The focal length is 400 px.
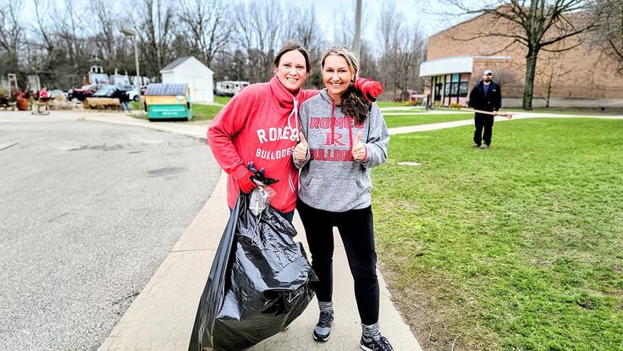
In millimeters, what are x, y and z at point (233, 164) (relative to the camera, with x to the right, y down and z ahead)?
(-430, -58, 2191)

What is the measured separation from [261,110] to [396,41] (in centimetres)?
6212

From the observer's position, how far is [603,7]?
45.3 feet

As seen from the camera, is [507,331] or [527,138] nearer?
[507,331]

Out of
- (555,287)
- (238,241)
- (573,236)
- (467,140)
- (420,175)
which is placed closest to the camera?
(238,241)

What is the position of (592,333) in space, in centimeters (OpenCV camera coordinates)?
(166, 93, 235)

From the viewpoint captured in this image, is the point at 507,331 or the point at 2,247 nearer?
the point at 507,331

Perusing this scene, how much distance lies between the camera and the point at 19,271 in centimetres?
341

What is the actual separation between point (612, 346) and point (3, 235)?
214 inches

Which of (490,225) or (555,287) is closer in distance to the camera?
(555,287)

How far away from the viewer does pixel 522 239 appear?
385cm

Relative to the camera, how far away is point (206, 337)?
1943 mm

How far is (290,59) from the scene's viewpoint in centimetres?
223

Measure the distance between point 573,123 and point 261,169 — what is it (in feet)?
54.9

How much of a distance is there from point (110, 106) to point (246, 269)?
28.3 meters

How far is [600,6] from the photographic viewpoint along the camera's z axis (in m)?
14.8

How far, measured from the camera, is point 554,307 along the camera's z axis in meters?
2.63

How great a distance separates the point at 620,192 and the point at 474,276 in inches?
143

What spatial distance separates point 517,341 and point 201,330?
1.77 meters

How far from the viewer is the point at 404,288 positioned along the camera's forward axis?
3037 mm

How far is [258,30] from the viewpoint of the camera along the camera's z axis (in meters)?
64.8

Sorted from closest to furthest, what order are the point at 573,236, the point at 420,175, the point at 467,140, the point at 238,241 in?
the point at 238,241 < the point at 573,236 < the point at 420,175 < the point at 467,140

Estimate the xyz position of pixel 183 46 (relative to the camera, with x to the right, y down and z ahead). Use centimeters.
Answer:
(-1844, -1856, 5731)
